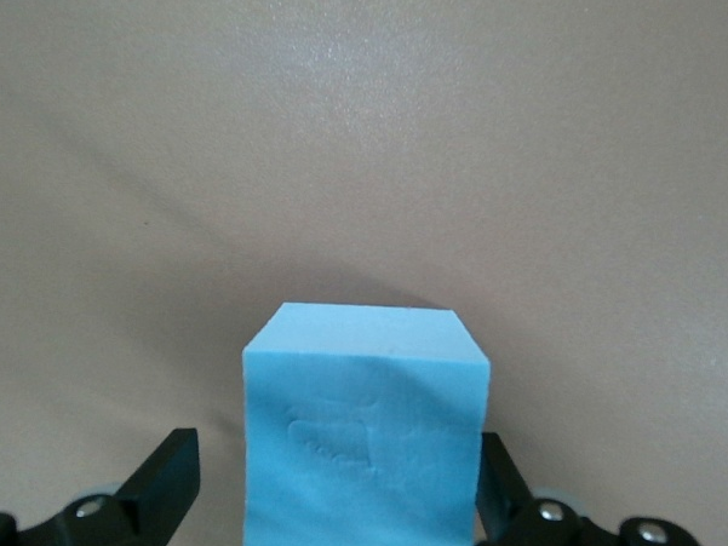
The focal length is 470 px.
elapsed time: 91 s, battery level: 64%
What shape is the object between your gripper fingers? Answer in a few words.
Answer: A rectangular block
How much farther than the point at (350, 471) is the point at (390, 184) from the camera, in meters?
Answer: 0.050
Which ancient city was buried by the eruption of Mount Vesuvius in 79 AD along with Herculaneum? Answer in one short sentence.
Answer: Pompeii was buried along with Herculaneum.
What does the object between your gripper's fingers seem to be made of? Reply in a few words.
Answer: Foam, by the look of it
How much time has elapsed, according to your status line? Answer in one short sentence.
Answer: The elapsed time is 91 s.
What depth would a depth sensor at the camera report for the blue block at (365, 432), in meters?
Answer: 0.114
distance camera the point at (233, 335)
Answer in meters.
Answer: 0.173
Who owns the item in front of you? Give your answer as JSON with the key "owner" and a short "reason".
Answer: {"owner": null, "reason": "I can't tell who owns it from a photo."}
